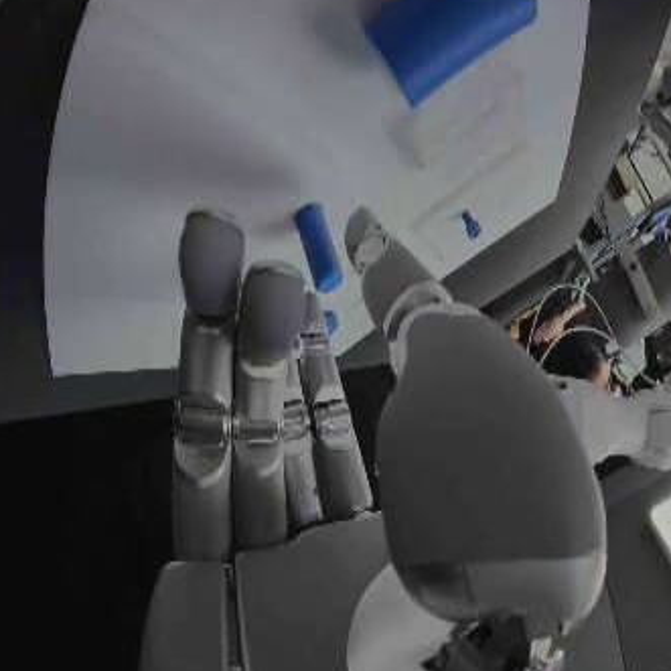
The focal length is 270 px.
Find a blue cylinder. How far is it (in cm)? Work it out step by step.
Position in the image: (315, 236)
Edges: (306, 207), (331, 288)
Span in pixels = sqrt((331 - 306)^2 + (288 - 207)^2) = 85 px
Actual span: about 4.0 cm
Depth = focal length * actual span / span in pixels = 270 * 4.0 / 85 = 12.7 cm
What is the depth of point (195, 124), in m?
0.074
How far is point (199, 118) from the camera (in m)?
0.073
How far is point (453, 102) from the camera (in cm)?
12.0
